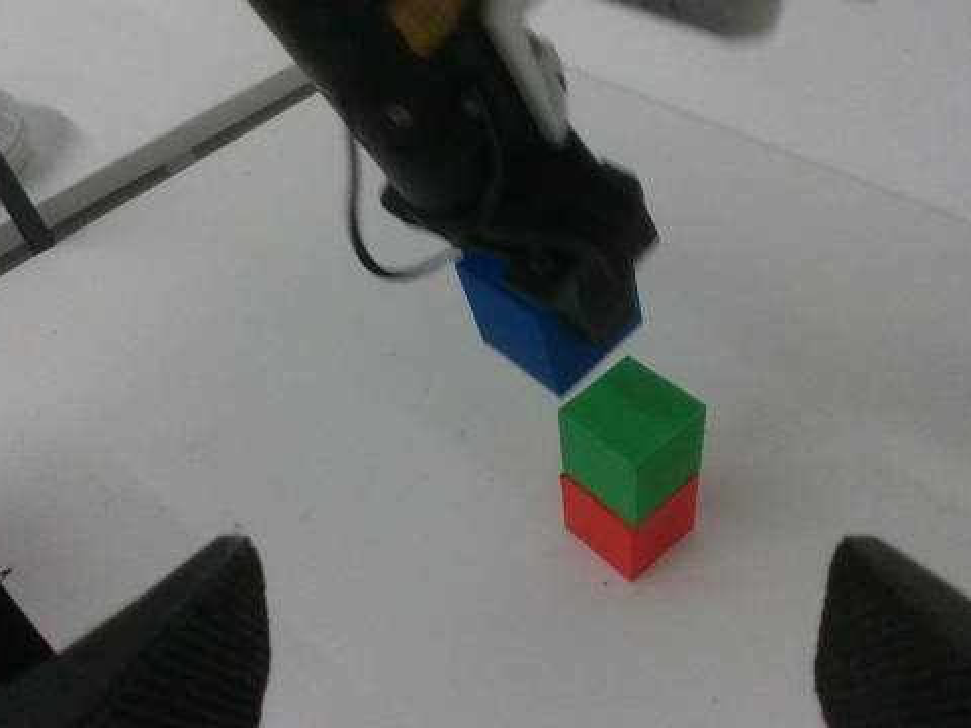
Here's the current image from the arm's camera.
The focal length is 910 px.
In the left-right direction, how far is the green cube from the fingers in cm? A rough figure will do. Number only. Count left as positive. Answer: -6
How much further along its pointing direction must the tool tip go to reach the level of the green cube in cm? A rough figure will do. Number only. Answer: 29
